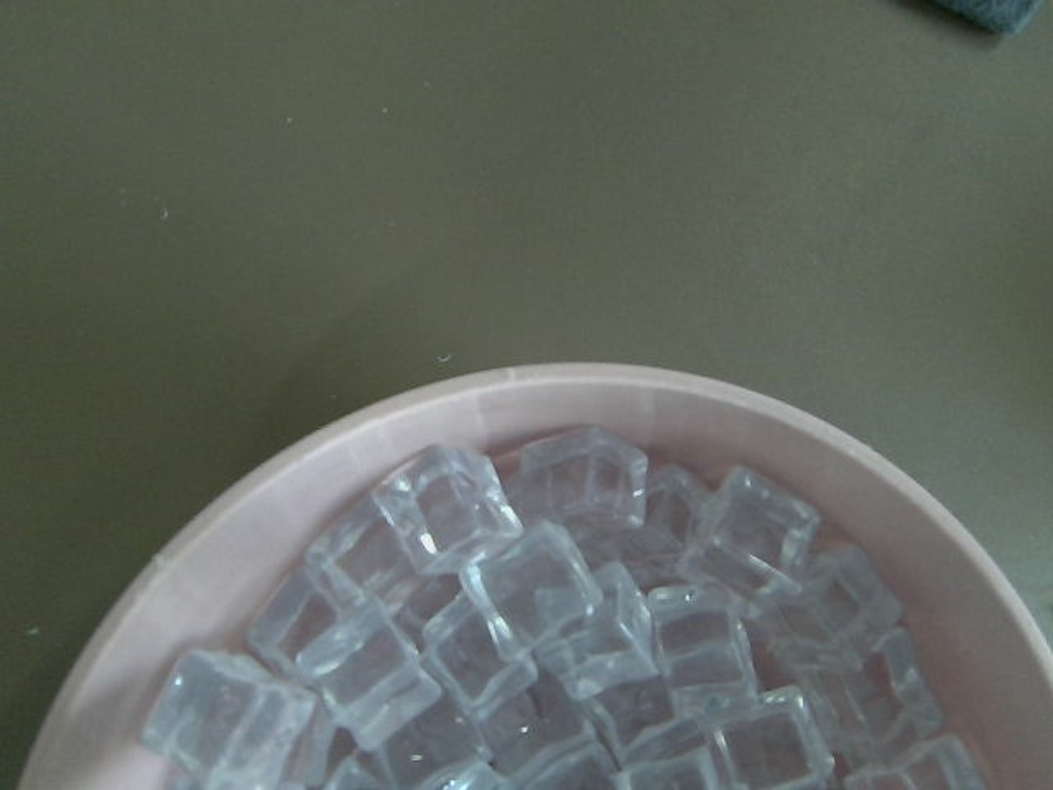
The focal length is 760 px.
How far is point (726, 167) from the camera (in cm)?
25.0
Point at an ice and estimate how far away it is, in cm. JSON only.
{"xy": [601, 650], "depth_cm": 18.0}
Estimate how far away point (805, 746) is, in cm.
17.7
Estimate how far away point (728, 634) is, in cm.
17.9
